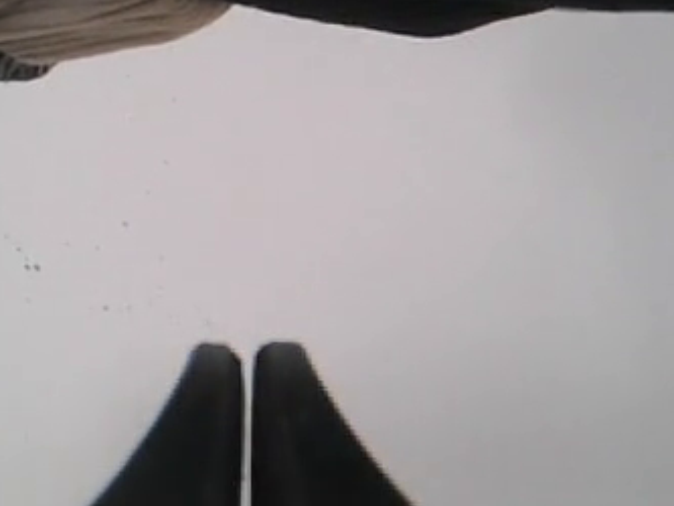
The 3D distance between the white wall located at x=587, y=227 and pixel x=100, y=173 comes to 14.1 inches.
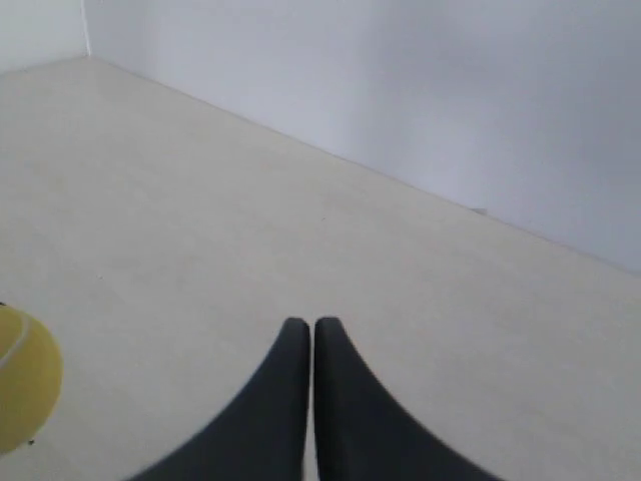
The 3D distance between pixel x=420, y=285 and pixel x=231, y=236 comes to 8.3 inches.
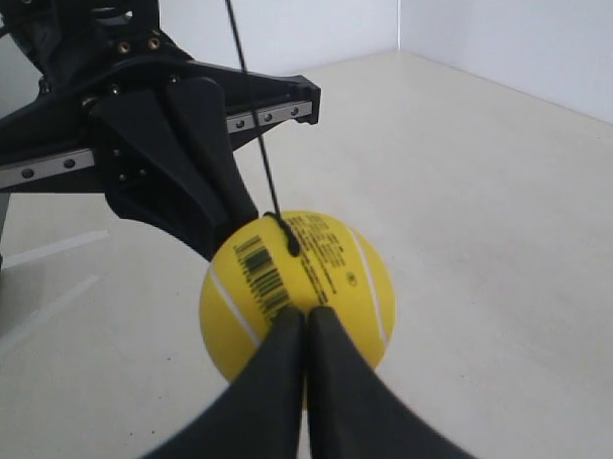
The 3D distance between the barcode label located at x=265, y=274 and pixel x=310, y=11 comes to 34.0 inches.
